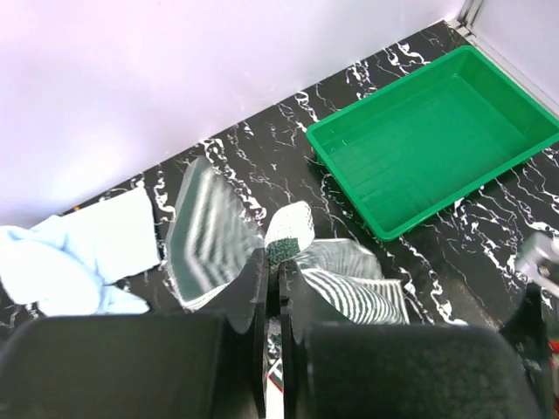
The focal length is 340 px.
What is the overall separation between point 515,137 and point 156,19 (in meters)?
0.639

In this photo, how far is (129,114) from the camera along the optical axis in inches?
21.80

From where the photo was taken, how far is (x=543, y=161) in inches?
23.82

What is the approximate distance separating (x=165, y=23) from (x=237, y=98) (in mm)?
206

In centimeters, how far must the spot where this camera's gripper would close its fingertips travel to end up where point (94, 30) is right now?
43.4

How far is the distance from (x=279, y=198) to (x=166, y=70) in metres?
0.282

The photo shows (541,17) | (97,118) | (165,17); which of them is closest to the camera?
(165,17)

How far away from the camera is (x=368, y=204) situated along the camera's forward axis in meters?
0.608

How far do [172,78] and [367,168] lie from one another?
37.1 centimetres

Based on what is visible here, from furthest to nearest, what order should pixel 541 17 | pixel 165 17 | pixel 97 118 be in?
pixel 541 17
pixel 97 118
pixel 165 17

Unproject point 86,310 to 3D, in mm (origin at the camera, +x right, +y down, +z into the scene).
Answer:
(-310, 155, 537)

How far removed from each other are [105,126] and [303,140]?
1.156 feet

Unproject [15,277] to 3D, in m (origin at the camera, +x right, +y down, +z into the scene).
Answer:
(-0.415, 0.101, 0.526)

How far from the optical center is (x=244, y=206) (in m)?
0.633

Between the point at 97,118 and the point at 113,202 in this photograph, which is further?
the point at 113,202

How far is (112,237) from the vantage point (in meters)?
0.626

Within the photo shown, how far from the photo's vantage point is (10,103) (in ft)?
1.454

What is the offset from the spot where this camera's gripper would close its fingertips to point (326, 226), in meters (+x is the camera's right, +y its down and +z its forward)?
(0.082, 0.005, 0.454)

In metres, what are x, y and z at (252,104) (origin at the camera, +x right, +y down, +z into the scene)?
(-0.056, -0.218, 0.683)

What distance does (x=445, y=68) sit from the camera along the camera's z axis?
2.161 feet

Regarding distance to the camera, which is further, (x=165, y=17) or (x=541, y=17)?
(x=541, y=17)

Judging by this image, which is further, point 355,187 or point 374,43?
point 374,43

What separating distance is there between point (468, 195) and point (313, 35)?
399 millimetres

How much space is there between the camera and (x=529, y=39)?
67.9cm

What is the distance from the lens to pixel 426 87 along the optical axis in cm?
67.6

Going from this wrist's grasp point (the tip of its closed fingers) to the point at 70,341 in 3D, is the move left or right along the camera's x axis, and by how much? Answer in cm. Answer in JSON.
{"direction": "left", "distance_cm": 1.8}

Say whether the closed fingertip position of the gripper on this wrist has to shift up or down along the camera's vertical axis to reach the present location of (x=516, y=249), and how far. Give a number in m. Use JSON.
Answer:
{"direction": "down", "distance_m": 0.041}
